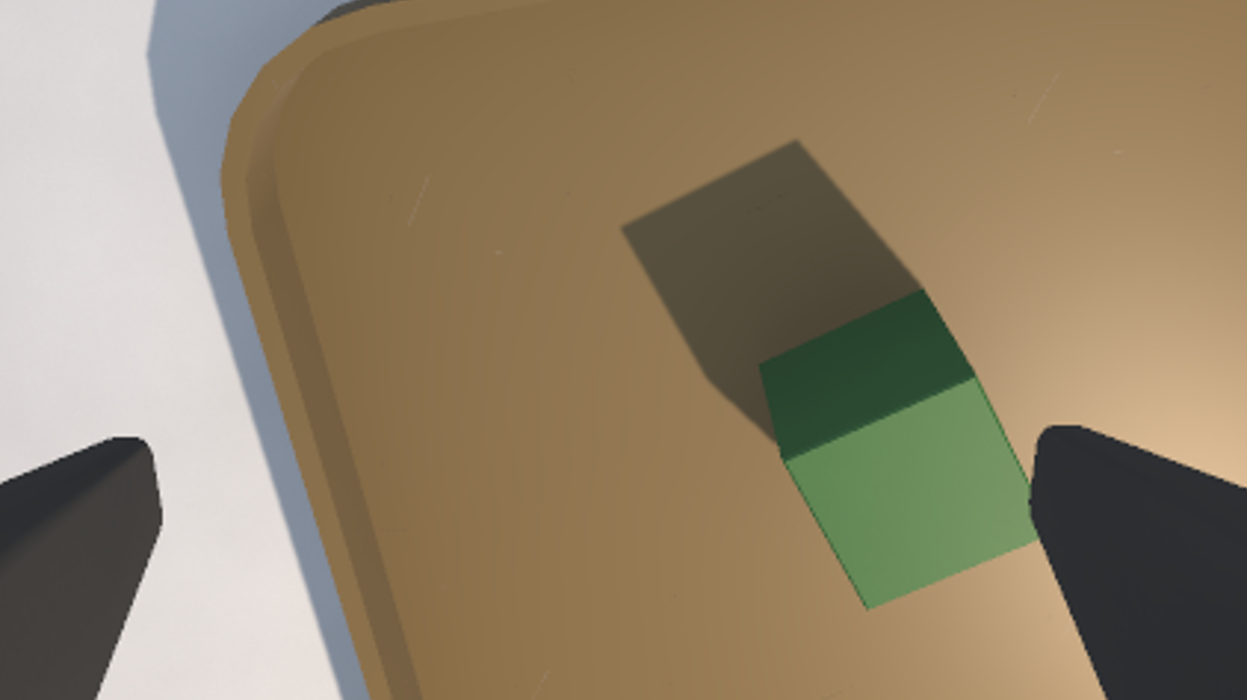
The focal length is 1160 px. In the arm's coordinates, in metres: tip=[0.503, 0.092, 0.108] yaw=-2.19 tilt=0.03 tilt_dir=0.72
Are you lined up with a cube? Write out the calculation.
Cube: pixel (896, 450)
Where the gripper would land: (606, 115)
Offset right in the picture ≈ 0.054 m
Offset up in the picture ≈ -0.053 m
Picture right, in the arm's axes = (cos(yaw), sin(yaw)) = (cos(-2.19), sin(-2.19)) = (-0.580, -0.814)
Picture up, in the arm's axes = (-sin(yaw), cos(yaw)) = (0.814, -0.580)
Move = offset right * picture right + offset up * picture up = 0.054 * (-0.580, -0.814) + (-0.053) * (0.814, -0.580) = (-0.074, -0.013) m
New position = tip + move = (0.503, 0.092) + (-0.074, -0.013) = (0.429, 0.079) m
Length of the move = sqrt((-0.074)^2 + (-0.013)^2) = 0.075 m
Lined up (within 0.02 m)? 0.075 >= 0.02, so no
